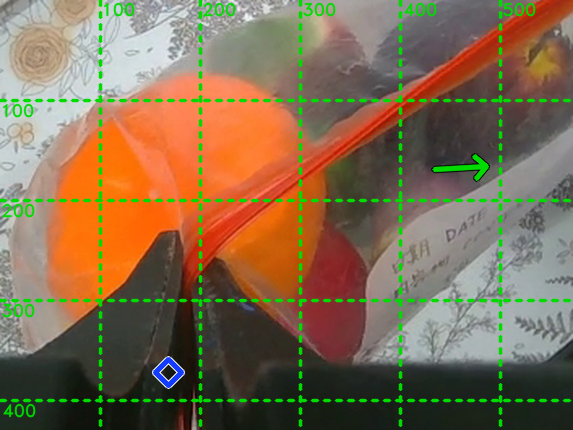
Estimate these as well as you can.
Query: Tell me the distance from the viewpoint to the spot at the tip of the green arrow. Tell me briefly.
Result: Somewhere near 17.3 cm.
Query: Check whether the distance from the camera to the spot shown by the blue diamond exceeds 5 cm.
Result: Yep.
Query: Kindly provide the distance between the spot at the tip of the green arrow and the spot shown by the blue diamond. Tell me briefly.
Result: About 12.0 cm apart.
